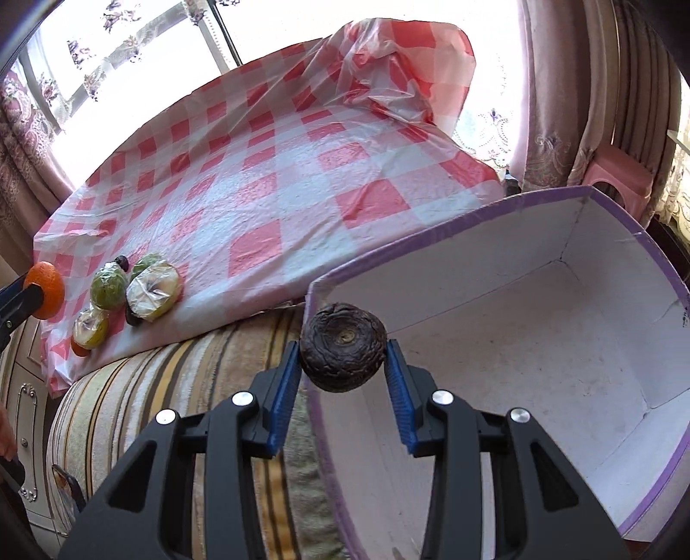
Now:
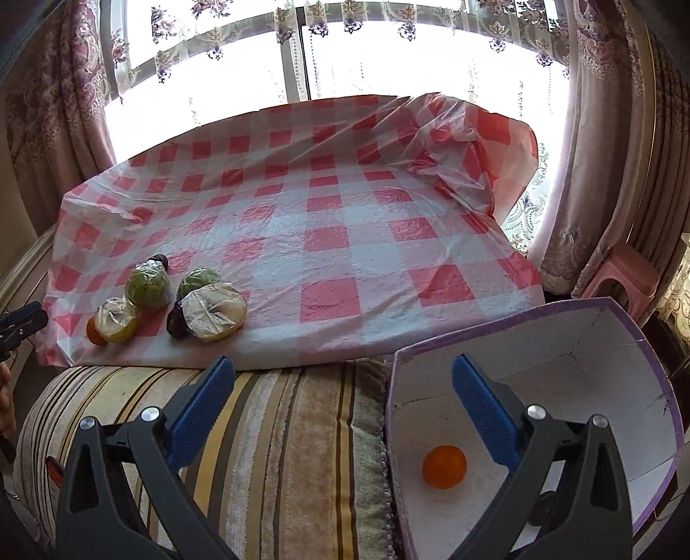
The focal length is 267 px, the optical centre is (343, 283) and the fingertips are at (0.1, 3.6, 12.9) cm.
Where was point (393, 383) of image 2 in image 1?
[308, 317]
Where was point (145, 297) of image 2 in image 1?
[107, 298]
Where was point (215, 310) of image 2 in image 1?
[153, 288]
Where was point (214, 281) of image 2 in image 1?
[153, 263]
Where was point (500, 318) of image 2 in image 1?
[441, 223]
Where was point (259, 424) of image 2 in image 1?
[190, 387]
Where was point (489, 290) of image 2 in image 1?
[428, 195]
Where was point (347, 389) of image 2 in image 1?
[279, 335]
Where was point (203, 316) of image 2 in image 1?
[144, 297]
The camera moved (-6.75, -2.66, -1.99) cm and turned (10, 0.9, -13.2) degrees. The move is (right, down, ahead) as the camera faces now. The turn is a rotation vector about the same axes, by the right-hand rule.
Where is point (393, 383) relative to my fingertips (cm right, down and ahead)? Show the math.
Same point in image 1: (308, 317)
Lens distortion: small
With the camera's turn undone = (308, 317) rotated by (-10, -0.9, 13.2) degrees = (290, 356)
Shift in x = 290 - 393 = -103 px
Pixels from centre = 290 - 343 = -53 px
Depth = (focal length * move right - pixels from centre * move ahead) / shift = (267 * (-6.75) - (-53) * (-1.99)) / (-103) = (-1802.25 - 105.47) / (-103) = -1907.72 / (-103) = 18.5 cm
Right of the camera: about 3.7 cm
Down from the camera: about 7.3 cm
From the fingertips = (right, down, depth) - fingertips = (3.7, 7.3, 18.5) - (0.1, 3.6, 12.9) = (3.6, 3.7, 5.6) cm
If I closed now, would that point be between the fingertips? no
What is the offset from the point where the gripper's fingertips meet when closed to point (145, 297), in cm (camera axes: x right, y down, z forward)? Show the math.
Same point in image 1: (107, 298)
Lens distortion: too large to triangulate
Estimated depth: about 24.3 cm
Right of the camera: about -22.7 cm
Down from the camera: about 1.6 cm
From the fingertips = (right, down, depth) - fingertips = (-22.7, 1.6, 24.3) - (0.1, 3.6, 12.9) = (-22.8, -2.0, 11.4) cm
If I closed now, would that point be between the fingertips? no
